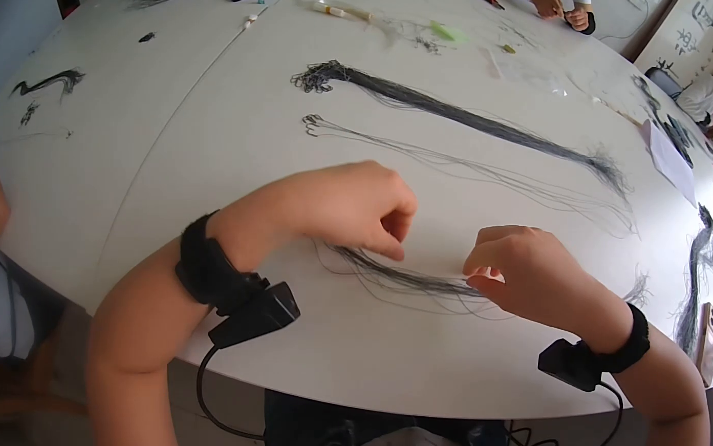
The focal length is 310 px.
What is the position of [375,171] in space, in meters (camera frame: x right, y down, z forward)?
(0.013, -0.037, 0.222)

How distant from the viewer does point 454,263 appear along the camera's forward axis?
0.958ft

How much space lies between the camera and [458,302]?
10.90 inches

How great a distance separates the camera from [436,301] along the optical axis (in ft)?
0.90

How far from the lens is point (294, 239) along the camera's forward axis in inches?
7.34

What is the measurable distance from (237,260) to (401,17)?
54.8 centimetres

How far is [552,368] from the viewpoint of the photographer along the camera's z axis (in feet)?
0.71

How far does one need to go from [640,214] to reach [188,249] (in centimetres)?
61.3

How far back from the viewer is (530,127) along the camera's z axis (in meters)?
0.40

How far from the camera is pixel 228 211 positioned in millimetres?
189

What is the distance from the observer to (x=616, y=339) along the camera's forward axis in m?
0.17

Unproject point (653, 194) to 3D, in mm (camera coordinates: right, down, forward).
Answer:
(560, -71, 394)

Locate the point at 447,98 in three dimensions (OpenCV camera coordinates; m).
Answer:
(0.123, -0.178, 0.403)

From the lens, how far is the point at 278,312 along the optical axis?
0.21m
